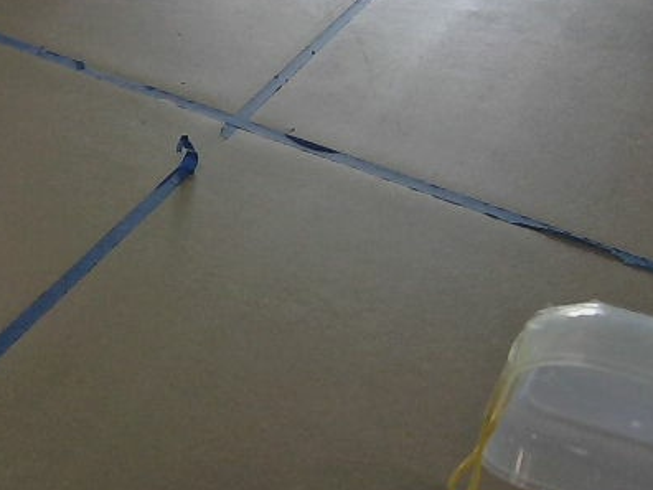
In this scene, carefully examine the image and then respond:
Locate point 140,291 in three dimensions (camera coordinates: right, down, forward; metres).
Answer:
(-0.098, 0.024, 0.399)

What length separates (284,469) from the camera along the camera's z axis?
0.332 metres

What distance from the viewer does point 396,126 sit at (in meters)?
0.531

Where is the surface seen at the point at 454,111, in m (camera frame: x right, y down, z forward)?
(0.090, -0.095, 0.548)

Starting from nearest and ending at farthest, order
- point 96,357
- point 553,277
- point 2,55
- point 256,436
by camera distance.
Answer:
1. point 256,436
2. point 96,357
3. point 553,277
4. point 2,55

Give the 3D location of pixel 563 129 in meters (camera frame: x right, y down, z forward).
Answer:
(0.163, -0.080, 0.543)

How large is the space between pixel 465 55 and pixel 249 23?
177 millimetres

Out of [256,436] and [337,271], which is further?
[337,271]

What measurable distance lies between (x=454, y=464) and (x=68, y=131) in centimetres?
32.5

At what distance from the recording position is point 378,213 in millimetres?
460

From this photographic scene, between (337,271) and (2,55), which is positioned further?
(2,55)

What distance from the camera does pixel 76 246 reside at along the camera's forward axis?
0.420 m

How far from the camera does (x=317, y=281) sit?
416 mm

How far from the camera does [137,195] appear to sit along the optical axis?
1.496 ft

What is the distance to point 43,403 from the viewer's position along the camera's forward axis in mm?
345

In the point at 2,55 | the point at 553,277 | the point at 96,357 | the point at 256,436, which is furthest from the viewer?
the point at 2,55

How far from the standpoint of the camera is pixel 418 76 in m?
0.582

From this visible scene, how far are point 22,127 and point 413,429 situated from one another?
0.326 m

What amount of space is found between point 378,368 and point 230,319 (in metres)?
0.079

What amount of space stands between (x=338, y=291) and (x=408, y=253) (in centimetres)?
5.1

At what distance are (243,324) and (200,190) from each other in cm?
11.1

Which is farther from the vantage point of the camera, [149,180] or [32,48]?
[32,48]

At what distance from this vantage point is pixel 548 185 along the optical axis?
493 mm
